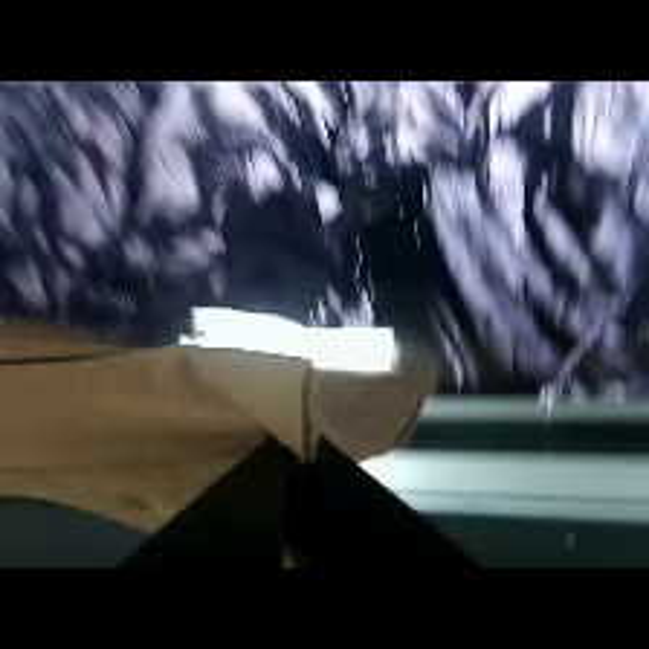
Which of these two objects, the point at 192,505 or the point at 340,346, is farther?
the point at 340,346

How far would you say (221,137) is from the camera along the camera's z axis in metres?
0.525

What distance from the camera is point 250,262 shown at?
1.706ft

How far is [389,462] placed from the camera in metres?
0.478

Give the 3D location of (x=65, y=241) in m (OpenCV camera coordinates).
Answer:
(-0.185, -0.100, 0.564)

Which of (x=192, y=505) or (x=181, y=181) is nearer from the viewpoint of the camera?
(x=192, y=505)

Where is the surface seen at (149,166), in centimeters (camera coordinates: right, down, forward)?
(-11.0, -15.8, 54.2)

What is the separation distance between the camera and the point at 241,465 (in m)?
0.141

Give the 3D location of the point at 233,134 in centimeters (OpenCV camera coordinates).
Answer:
(-4.0, -17.7, 52.1)

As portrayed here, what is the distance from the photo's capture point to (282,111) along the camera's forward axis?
511 millimetres

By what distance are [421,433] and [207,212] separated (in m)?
0.239

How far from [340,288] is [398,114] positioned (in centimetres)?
13.2

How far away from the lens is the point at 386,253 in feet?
1.596

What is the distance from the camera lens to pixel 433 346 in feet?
1.555

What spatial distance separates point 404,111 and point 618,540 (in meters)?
0.324

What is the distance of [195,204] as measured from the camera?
53.1cm

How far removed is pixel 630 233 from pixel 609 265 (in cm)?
2.4

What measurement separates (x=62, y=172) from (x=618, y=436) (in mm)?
471

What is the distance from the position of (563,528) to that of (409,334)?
163 millimetres

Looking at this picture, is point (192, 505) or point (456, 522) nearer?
point (192, 505)

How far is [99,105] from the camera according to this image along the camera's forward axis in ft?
1.800
